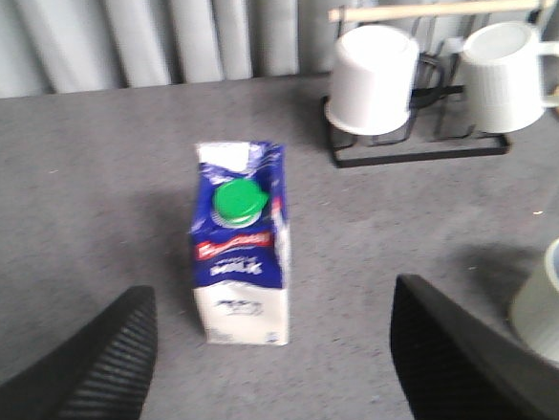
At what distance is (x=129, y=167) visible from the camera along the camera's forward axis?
1.989 ft

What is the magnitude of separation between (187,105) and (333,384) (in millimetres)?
435

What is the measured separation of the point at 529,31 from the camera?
48.7 cm

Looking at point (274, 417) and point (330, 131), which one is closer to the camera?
point (274, 417)

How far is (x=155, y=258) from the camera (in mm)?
522

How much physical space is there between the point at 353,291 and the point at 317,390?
107 millimetres

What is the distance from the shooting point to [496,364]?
0.249 feet

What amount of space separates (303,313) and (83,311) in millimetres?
222

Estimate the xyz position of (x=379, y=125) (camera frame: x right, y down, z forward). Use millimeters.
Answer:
(112, -94, 520)

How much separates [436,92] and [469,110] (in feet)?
0.20

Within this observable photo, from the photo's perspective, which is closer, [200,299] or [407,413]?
[200,299]

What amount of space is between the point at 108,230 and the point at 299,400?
0.29 meters

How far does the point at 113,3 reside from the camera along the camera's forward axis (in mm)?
608

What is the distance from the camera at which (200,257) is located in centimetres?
33.8

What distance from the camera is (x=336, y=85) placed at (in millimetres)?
514

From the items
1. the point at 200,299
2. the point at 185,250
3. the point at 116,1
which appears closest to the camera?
the point at 200,299

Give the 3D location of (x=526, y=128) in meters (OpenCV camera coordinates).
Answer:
(0.339, -0.111, 0.637)

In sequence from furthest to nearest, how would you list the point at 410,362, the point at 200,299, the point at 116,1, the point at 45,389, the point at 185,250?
the point at 116,1, the point at 185,250, the point at 200,299, the point at 410,362, the point at 45,389

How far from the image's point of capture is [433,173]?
59.2 cm

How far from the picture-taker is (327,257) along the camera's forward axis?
519mm

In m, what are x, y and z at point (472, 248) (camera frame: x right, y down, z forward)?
(0.215, 0.042, 0.522)

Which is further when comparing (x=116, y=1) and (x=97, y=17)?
(x=97, y=17)

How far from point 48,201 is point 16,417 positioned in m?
0.56
